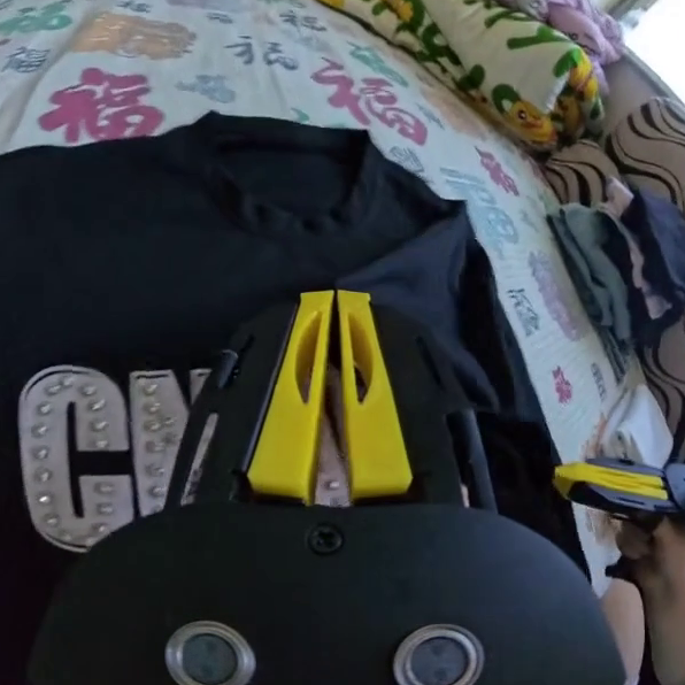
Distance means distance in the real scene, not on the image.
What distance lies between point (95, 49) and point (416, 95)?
0.787m

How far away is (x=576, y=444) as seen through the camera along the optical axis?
0.479 metres

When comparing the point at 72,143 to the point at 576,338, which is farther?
the point at 576,338

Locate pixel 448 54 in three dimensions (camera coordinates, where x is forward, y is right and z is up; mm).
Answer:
(867, 421, 1064)

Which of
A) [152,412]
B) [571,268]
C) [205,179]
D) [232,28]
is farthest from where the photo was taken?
[571,268]

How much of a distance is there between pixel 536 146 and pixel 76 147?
1.481 meters

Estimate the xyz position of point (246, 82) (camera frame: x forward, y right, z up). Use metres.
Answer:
(0.406, -0.160, 0.423)

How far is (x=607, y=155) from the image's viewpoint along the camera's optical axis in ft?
2.860

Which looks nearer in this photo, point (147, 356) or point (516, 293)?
point (147, 356)

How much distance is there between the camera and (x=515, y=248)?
0.600 meters

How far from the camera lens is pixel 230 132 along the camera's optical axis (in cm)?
32.0

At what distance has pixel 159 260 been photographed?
0.260 metres

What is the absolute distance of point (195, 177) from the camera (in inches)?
11.42

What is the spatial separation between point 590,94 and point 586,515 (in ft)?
4.601

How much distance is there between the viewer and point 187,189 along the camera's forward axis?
0.285 m

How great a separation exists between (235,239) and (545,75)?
1.130 meters

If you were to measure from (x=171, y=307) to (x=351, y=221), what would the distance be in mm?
232

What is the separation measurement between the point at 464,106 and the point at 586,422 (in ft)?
3.501

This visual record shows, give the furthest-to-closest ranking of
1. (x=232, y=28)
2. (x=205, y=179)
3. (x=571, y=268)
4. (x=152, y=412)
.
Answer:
(x=571, y=268), (x=232, y=28), (x=205, y=179), (x=152, y=412)

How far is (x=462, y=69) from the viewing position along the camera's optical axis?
0.884 meters

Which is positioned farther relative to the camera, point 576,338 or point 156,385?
point 576,338

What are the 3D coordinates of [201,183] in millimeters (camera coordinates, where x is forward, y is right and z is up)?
(292, -149, 163)

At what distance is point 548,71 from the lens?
66.7 cm
